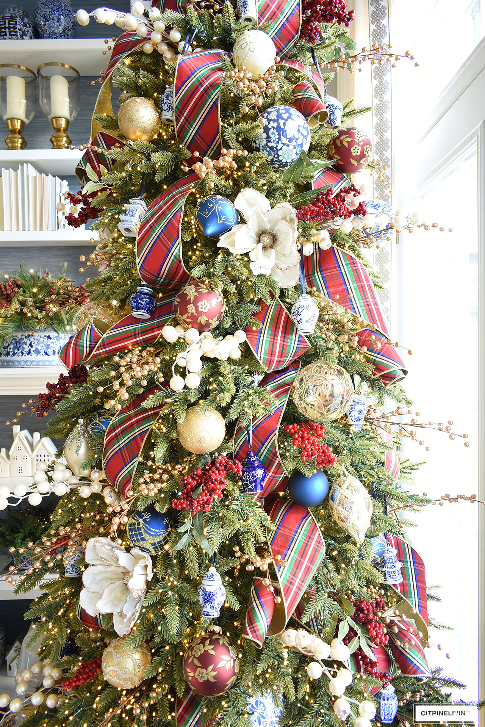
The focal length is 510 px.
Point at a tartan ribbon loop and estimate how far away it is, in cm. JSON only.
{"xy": [290, 574], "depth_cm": 80.2}
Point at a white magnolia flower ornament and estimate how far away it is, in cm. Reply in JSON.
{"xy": [115, 582], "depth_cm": 84.5}
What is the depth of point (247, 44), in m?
0.811
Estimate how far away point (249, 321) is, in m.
0.848
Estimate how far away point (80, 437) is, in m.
0.969
